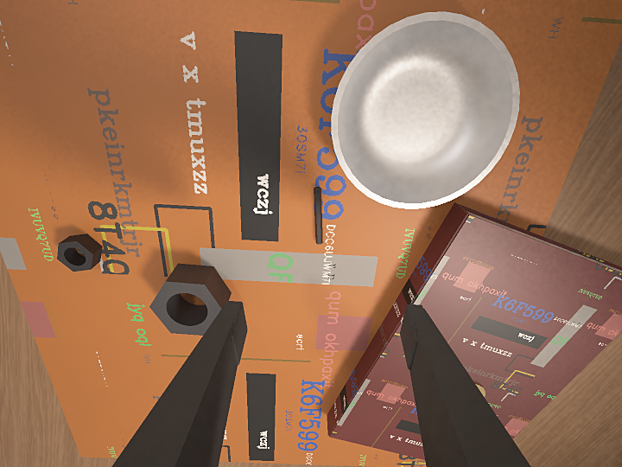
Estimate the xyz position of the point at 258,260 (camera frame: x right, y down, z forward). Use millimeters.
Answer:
(-33, 17, 206)

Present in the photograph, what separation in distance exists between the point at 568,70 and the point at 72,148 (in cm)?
25.5

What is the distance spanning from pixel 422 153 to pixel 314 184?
0.059m

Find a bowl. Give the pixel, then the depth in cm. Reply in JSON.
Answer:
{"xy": [425, 110], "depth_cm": 16.5}

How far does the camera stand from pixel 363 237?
0.655 feet

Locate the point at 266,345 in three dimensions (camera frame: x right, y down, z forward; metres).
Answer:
(-0.032, 0.080, 0.237)

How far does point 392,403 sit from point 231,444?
0.148 meters

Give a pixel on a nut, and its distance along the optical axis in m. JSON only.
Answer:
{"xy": [187, 311], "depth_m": 0.213}

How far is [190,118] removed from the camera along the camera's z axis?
6.70 inches

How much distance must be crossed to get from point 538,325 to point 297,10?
0.736 feet

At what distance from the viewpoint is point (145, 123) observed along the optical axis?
0.561 ft

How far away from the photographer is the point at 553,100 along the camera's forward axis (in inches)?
6.57

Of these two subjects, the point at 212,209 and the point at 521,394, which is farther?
the point at 521,394

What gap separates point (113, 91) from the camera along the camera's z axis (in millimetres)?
164

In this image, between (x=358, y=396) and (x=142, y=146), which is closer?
(x=142, y=146)

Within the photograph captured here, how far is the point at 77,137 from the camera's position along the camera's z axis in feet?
0.571

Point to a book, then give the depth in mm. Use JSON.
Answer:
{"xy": [491, 323], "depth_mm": 205}

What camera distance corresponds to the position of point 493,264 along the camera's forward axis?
18.7 cm

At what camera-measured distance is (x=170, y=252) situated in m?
0.204

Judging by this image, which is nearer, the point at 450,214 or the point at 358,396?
the point at 450,214
